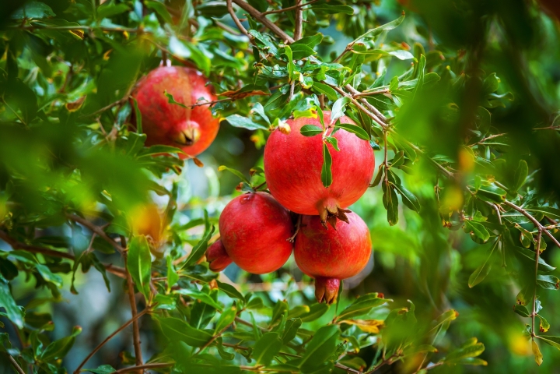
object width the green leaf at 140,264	2.0 cm
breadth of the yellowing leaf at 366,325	1.2 cm
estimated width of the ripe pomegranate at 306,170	8.7 cm
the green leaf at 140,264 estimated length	5.3 cm
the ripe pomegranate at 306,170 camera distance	62.3 cm
